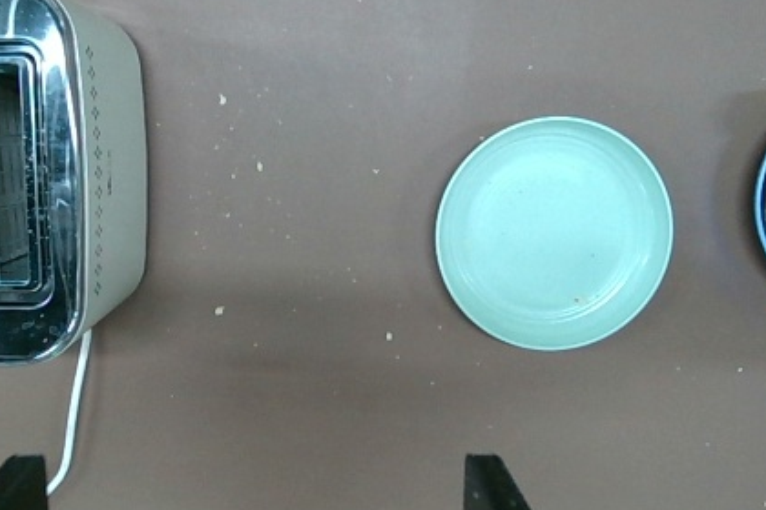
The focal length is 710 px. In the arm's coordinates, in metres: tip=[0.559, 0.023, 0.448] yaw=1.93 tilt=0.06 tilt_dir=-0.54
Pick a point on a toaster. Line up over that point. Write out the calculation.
Toaster: at (39, 81)
Going straight down, the gripper lands at: (314, 210)
Gap right in the image ≈ -0.160 m
Gap up in the image ≈ 0.107 m
Image right, in the arm's axes = (cos(yaw), sin(yaw)) = (cos(1.93), sin(1.93)) = (-0.352, 0.936)
Image up, in the arm's axes = (-sin(yaw), cos(yaw)) = (-0.936, -0.352)
Move = gap right × image right + gap up × image up = -0.160 × (-0.352, 0.936) + 0.107 × (-0.936, -0.352) = (-0.044, -0.187) m
Goal = tip + move = (0.559, 0.023) + (-0.044, -0.187) = (0.515, -0.164) m
Length of the move = √((-0.044)² + (-0.187)²) = 0.192 m
Lined up to begin with (within 0.02 m)? 0.192 ≥ 0.02, so no
